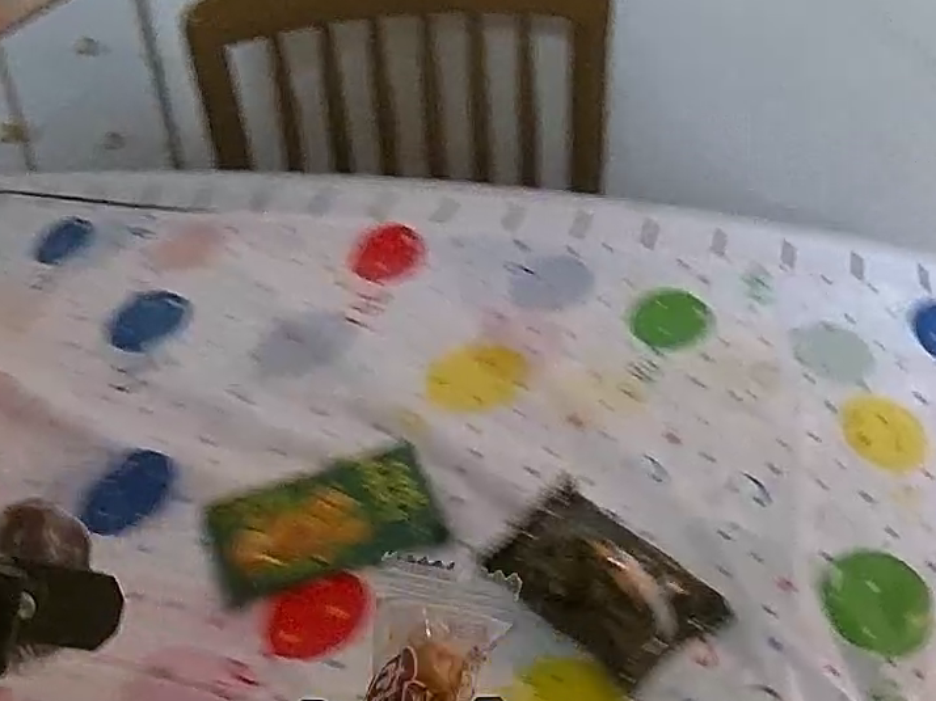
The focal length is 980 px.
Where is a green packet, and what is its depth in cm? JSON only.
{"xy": [353, 512], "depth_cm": 36.2}
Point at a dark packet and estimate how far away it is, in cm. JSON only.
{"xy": [586, 571], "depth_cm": 31.0}
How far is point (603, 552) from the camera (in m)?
0.312
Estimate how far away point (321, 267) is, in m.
0.508
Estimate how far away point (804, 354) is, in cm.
42.1
